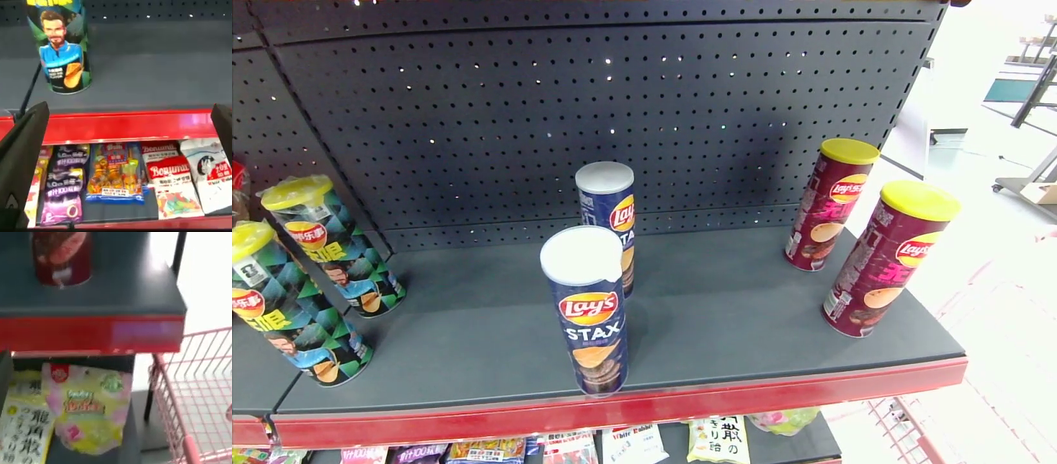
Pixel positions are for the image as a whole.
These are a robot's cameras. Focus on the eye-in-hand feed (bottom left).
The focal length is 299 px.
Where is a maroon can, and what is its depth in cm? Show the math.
Pixel: (60, 243)
Opposite edges: (32, 246), (91, 246)
Apparent size = 91 - 32 = 59 px
True size: about 5.9 cm
Depth = focal length * true size / apparent size = 299 * 5.9 / 59 = 29.9 cm
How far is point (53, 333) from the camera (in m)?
0.297
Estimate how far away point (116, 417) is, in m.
0.574
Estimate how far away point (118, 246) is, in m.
0.398
